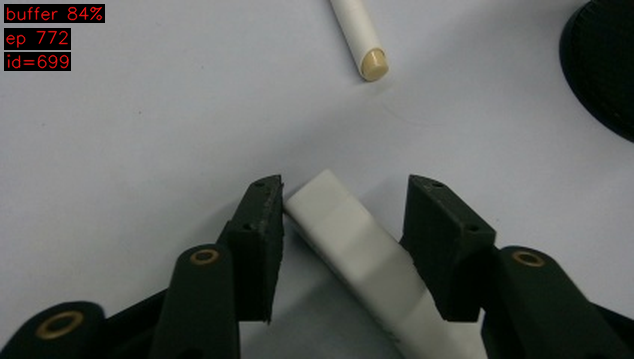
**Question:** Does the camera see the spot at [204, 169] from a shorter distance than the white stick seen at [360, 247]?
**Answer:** No

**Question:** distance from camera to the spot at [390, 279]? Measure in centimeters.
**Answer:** 9.4 cm

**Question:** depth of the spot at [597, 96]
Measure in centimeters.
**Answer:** 13.6 cm

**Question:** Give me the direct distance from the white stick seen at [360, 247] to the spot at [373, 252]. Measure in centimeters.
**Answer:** 0.4 cm

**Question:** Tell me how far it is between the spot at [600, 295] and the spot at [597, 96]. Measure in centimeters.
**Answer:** 8.1 cm

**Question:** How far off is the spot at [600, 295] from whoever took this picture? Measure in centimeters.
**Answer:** 11.8 cm

